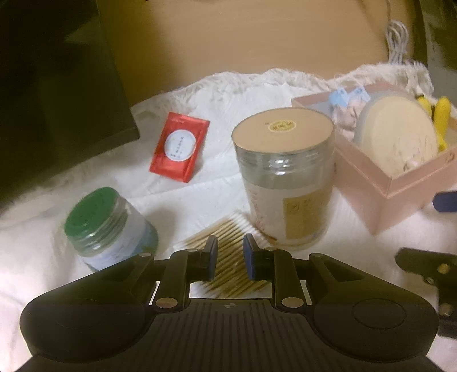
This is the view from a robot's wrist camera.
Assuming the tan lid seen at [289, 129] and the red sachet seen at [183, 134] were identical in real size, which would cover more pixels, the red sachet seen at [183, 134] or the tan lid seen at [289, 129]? the tan lid
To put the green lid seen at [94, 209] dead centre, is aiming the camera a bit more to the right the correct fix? no
